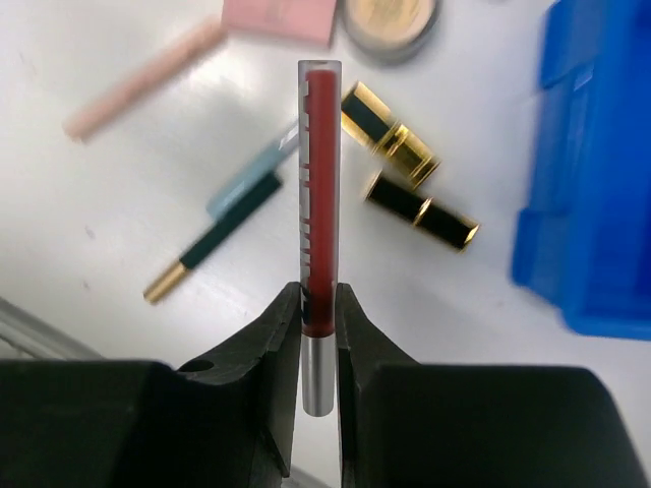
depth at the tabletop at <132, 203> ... 28.9 cm
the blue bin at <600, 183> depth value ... 19.3 cm
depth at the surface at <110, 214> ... 29.1 cm
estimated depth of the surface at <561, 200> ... 21.8 cm
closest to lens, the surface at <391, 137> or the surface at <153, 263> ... the surface at <391, 137>
